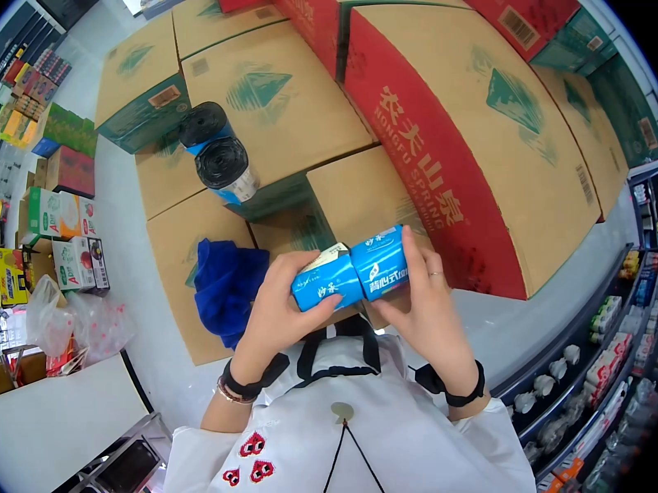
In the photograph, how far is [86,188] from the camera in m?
1.240

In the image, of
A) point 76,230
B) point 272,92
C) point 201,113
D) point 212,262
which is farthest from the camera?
point 76,230

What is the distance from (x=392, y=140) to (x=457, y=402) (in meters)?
0.387

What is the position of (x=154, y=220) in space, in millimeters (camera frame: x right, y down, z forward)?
(-430, -67, 518)

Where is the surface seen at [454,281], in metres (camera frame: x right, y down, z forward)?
(0.189, 0.052, 0.344)

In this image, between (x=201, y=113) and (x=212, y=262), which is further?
(x=212, y=262)

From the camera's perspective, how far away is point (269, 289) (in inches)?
11.81

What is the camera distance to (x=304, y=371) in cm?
42.8

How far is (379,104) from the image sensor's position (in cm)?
31.4

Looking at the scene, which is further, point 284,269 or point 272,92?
point 272,92

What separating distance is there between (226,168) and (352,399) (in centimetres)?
33.1

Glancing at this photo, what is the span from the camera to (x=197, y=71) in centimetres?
37.6

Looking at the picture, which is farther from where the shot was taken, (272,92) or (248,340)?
(272,92)

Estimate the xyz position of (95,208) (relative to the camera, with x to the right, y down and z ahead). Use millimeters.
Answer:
(-1843, -324, 1348)

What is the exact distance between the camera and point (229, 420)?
0.924 feet

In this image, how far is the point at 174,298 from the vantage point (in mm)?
504

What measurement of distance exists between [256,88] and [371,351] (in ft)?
1.790

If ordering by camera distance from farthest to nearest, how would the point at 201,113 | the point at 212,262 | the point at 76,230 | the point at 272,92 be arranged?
1. the point at 76,230
2. the point at 212,262
3. the point at 272,92
4. the point at 201,113

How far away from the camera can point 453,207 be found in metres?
0.274

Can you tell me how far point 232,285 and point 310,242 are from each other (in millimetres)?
183

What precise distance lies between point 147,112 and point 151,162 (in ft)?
0.477

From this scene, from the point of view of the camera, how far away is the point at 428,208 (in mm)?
338

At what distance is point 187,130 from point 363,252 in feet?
0.950
